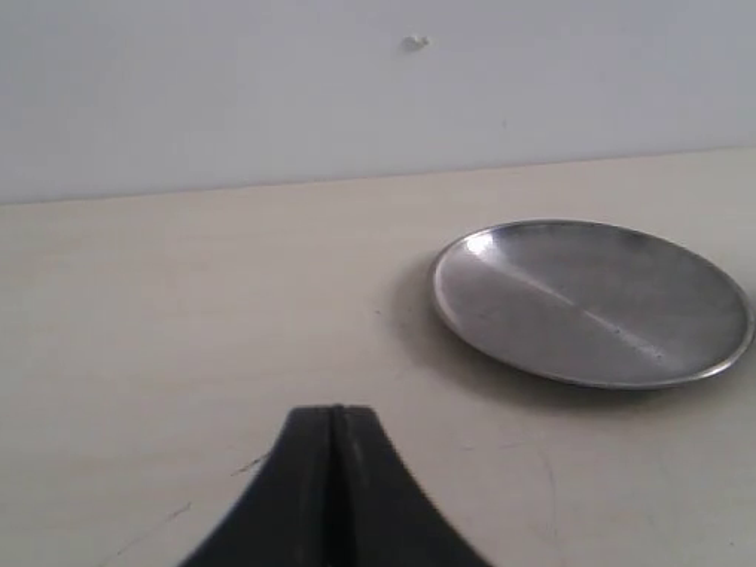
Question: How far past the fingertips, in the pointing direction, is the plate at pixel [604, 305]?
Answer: 0.358 meters more.

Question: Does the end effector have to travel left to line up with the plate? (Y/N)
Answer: N

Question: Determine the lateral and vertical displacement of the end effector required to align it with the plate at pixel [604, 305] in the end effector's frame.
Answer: Go 0.185 meters right and 0.130 meters down.

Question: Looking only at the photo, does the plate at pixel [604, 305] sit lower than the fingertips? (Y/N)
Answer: N.

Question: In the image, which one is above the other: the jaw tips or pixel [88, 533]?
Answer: The jaw tips appear above pixel [88, 533] in the image.

